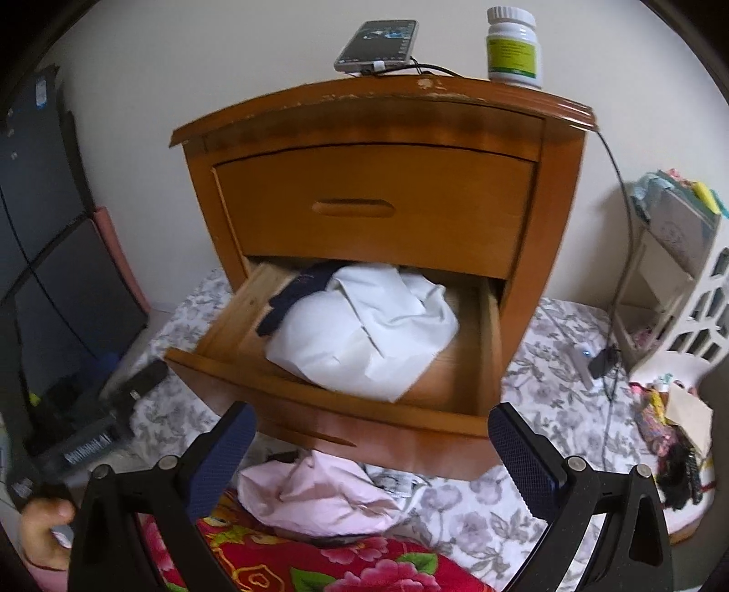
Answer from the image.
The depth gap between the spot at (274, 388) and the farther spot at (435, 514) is 5 inches.
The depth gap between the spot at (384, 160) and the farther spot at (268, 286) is 8 inches.
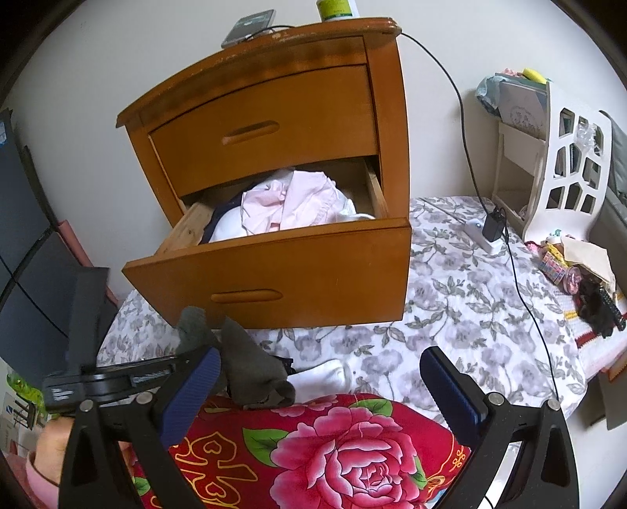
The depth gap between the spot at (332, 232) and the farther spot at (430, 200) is 19 inches.
